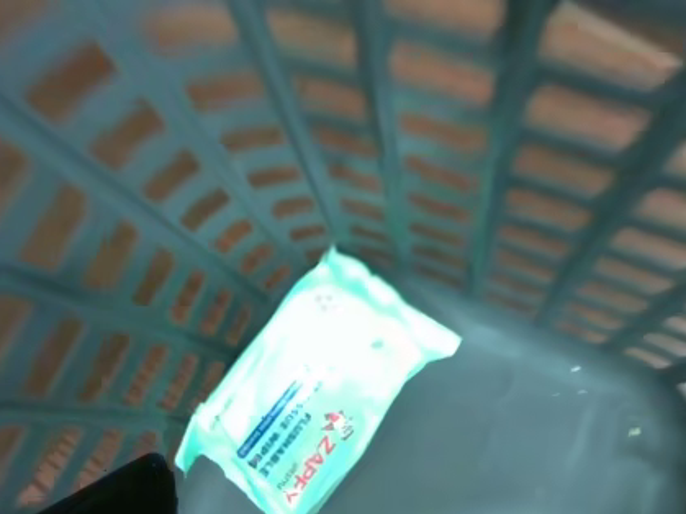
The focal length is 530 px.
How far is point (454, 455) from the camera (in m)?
0.256
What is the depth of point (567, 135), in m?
0.130
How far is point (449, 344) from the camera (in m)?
0.262
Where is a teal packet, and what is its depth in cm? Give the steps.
Position in the image: (284, 424)
Edges: (237, 484), (395, 293)
Size in pixels = √((395 − 237)² + (484 − 293)²) = 248 px
Real size ≈ 11.1 cm
Depth = focal length × real size / size in pixels = 530 × 11.1 / 248 = 23.7 cm
